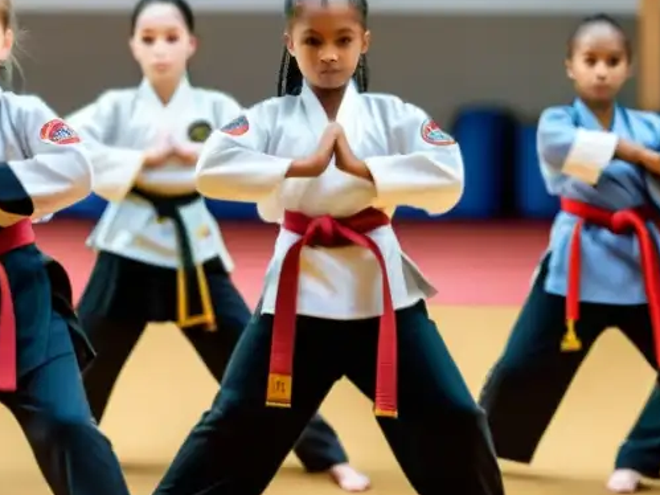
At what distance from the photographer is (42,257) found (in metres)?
2.96

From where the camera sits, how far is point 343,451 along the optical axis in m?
3.97

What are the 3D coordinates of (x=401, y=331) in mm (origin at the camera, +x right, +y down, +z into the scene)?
(140, 165, 3011)

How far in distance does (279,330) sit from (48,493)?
1.08 metres

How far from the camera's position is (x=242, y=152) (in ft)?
9.59

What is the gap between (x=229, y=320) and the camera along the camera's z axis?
13.3ft

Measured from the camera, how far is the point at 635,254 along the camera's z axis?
3.76m

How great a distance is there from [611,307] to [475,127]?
24.1 feet

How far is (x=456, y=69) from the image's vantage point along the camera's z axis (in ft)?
37.4

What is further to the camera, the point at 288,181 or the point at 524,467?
the point at 524,467

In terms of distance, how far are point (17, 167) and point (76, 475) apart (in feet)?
1.90

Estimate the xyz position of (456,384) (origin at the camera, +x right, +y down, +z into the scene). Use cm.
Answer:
(25, 27, 300)

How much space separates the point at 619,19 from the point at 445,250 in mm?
3050

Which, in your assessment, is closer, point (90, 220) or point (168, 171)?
point (168, 171)

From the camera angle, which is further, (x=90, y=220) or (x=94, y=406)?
(x=90, y=220)

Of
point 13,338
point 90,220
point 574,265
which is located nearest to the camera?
point 13,338

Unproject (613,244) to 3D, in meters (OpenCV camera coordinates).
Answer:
(0.70, -0.01, 3.77)

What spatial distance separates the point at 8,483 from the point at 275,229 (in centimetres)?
655

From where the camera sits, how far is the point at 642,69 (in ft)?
36.3

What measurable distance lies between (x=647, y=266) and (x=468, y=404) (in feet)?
2.99

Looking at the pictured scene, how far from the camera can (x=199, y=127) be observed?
4288 mm

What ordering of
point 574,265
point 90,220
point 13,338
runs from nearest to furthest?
point 13,338 < point 574,265 < point 90,220

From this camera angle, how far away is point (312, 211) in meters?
3.00
